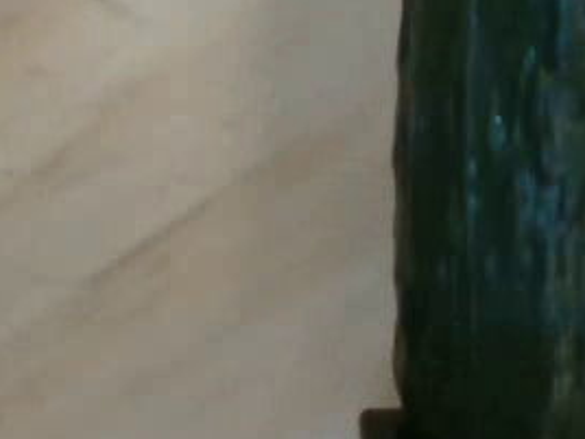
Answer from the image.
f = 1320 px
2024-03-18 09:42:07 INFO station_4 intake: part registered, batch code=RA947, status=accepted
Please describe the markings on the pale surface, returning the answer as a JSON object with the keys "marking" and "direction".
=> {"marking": "soft darker streaks or veins", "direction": "diagonal"}
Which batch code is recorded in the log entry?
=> The batch code recorded in the log entry is RA947.
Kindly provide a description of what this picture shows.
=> The picture shows a close, slightly blurred view of a pale, streaked surface, with a dark green, glossy, ridged object running vertically along the right side and a small dark shape at the bottom edge.
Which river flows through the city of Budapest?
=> The Danube flows through the city of Budapest.
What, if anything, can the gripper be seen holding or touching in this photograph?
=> No gripper can be clearly made out in the photograph, so nothing can be confirmed as being held or touched.
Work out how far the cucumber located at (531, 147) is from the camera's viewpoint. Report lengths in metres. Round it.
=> Roughly 0.15 meters.
